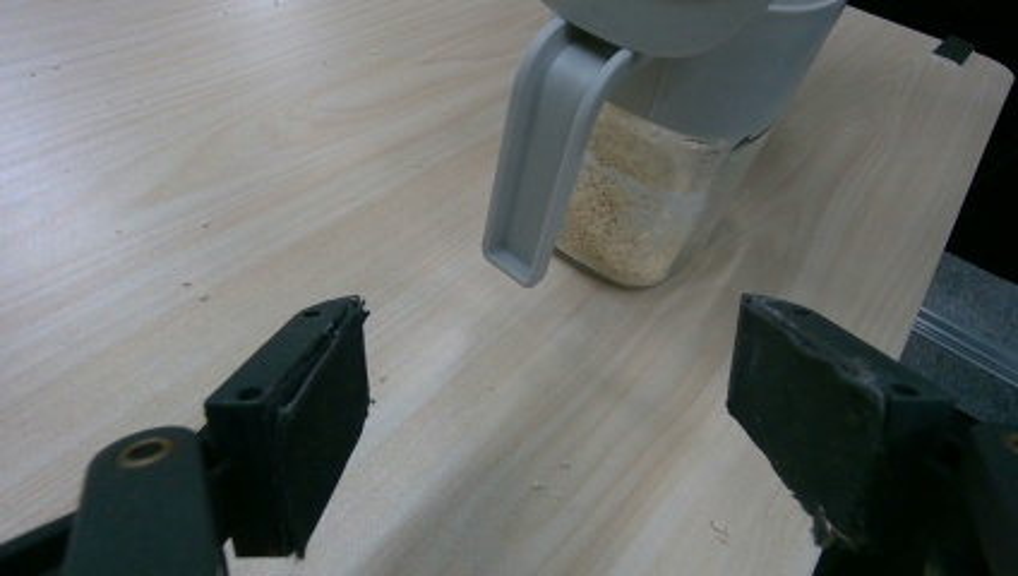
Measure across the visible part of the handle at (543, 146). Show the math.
Actual size ≈ 7.0 cm
Endpoints: (489, 260), (594, 39)
Size in the image = √((594 − 489)² + (260 − 39)²) = 245 px
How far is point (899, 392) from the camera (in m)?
0.066
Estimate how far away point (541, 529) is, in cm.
14.0
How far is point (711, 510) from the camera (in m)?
0.150
